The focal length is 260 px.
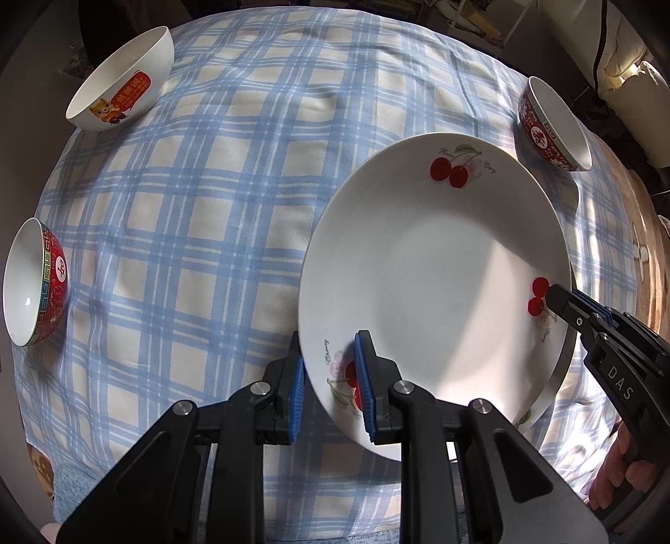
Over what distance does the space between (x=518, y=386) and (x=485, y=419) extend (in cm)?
10.7

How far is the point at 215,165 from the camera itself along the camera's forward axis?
6.22 inches

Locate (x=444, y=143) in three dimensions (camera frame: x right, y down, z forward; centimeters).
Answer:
(6.0, -6.8, 11.6)

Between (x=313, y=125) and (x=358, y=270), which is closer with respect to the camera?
(x=358, y=270)

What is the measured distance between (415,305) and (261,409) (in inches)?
3.83

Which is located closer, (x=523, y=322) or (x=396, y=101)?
(x=523, y=322)

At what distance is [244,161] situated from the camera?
16.0 cm

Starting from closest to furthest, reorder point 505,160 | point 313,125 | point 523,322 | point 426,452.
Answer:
point 426,452
point 505,160
point 523,322
point 313,125

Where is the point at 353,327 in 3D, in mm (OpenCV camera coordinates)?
(11, 27, 123)

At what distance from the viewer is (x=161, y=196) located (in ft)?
0.494

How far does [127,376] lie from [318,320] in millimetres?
151

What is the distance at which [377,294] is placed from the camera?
13.2 centimetres

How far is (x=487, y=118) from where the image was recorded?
0.181 meters

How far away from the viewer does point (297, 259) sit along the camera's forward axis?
0.488 ft

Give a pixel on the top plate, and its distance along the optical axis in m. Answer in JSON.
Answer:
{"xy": [435, 285], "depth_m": 0.138}

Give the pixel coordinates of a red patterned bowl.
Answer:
[36, 283]

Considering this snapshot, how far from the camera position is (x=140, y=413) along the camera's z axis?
0.414 ft

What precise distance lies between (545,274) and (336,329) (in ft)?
0.511

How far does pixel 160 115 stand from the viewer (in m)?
0.161
